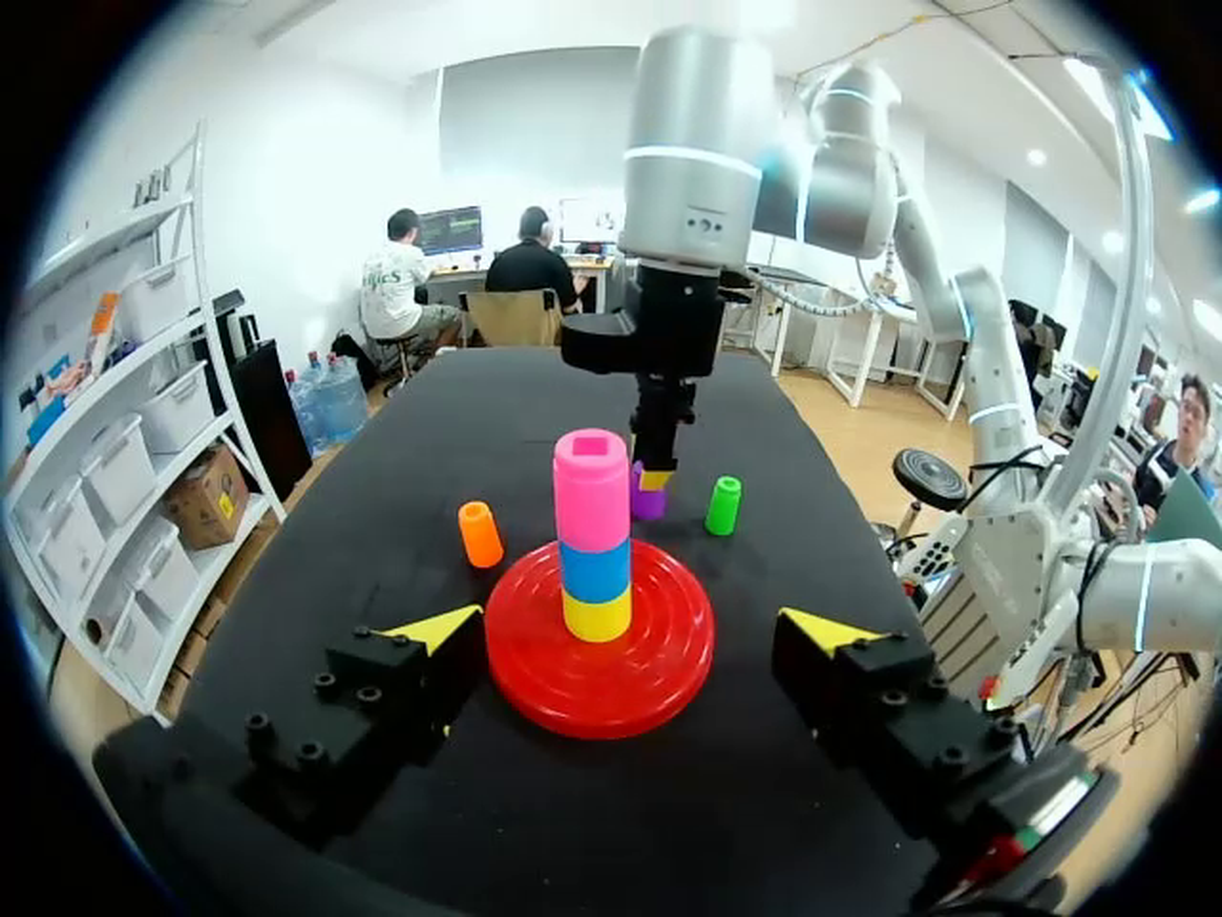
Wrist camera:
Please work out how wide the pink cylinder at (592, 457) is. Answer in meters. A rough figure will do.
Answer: 0.04 meters
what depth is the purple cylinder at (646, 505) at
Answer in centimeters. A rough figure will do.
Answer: 38 centimeters
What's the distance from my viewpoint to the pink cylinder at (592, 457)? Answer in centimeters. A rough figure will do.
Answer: 19 centimeters
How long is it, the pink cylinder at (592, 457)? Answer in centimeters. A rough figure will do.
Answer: 6 centimeters
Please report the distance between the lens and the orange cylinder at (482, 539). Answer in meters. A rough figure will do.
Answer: 0.32 meters
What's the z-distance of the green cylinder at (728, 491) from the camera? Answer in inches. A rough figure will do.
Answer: 14 inches
